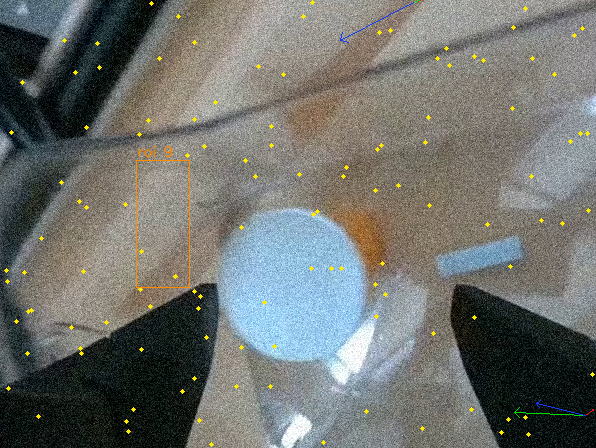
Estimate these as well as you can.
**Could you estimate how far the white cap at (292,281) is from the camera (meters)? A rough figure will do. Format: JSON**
{"answer_m": 0.12}

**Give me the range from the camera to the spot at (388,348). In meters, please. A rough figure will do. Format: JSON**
{"answer_m": 0.18}

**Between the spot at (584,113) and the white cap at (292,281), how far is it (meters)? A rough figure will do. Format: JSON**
{"answer_m": 0.13}

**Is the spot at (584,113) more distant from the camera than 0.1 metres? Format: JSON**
{"answer": true}

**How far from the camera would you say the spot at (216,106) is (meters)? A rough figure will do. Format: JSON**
{"answer_m": 0.19}

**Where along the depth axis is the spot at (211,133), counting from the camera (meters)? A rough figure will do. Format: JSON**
{"answer_m": 0.20}

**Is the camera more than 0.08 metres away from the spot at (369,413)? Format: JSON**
{"answer": true}

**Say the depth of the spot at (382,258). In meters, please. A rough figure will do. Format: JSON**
{"answer_m": 0.18}

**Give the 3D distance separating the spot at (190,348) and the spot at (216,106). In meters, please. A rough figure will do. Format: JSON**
{"answer_m": 0.14}

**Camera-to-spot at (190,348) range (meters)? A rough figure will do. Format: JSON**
{"answer_m": 0.08}

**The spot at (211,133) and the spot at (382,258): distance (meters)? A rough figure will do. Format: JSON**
{"answer_m": 0.10}

